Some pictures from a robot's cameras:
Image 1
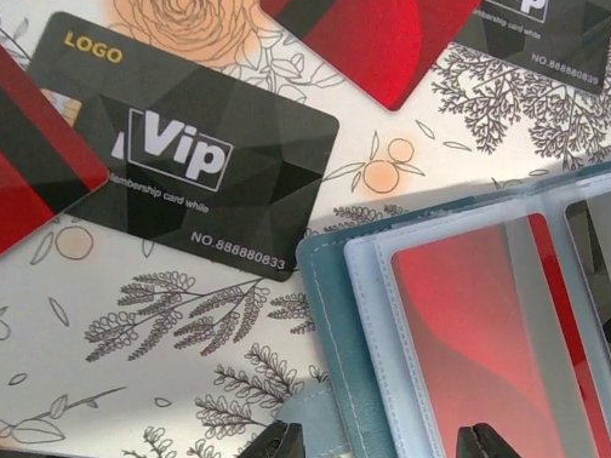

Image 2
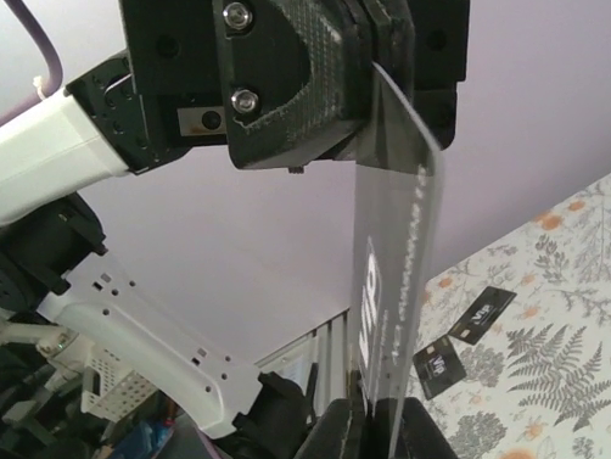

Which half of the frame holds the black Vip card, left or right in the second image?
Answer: right
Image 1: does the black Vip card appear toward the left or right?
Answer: left
